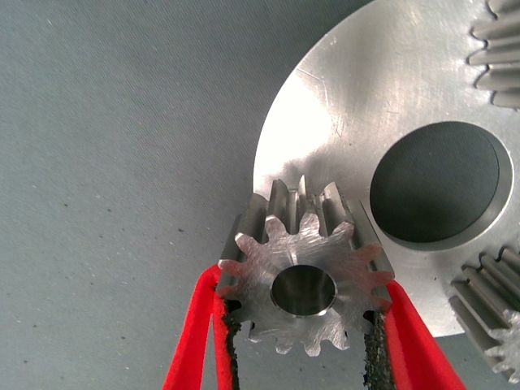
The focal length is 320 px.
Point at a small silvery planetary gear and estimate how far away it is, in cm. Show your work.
Location: (304, 288)
Opposite edges: (235, 320), (354, 233)
Apparent size = sqrt((354 - 235)^2 + (320 - 233)^2) = 147 px
True size ≈ 3.6 cm
Depth = focal length * true size / apparent size = 320 * 3.6 / 147 = 7.8 cm
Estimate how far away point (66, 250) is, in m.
0.138
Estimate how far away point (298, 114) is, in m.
0.106
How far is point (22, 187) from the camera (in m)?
0.129
